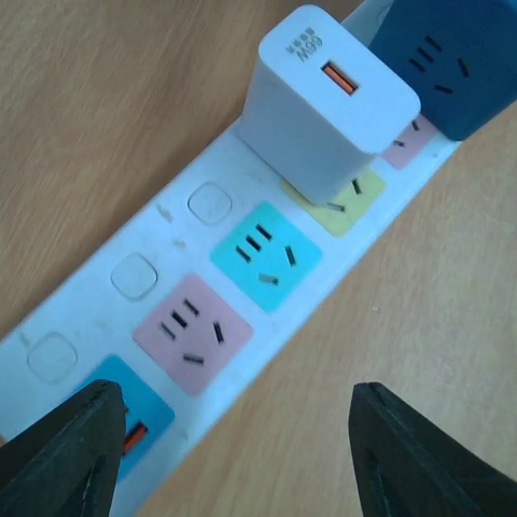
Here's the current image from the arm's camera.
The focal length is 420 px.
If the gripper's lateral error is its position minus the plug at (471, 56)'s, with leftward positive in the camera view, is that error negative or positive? Positive
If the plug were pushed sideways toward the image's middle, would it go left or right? Left
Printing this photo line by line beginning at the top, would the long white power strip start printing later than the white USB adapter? Yes
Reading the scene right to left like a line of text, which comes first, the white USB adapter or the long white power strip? The white USB adapter
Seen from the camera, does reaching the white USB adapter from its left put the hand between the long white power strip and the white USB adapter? Yes
